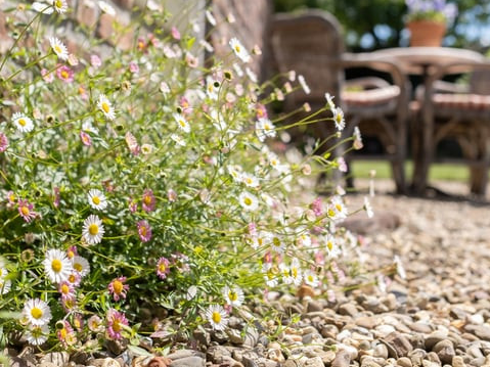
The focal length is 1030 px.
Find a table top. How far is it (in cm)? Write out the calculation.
Pixel: (415, 57)
Opposite edges: (342, 58), (484, 57)
Size in pixels = sqrt((484 - 342)^2 + (58 - 57)^2) = 142 px
Actual size ≈ 68.1 cm
Depth = focal length * actual size / size in pixels = 1030 * 68.1 / 142 = 494.0 cm
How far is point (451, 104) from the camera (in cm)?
486.5
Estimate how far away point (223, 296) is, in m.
2.54
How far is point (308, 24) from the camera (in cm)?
433.8
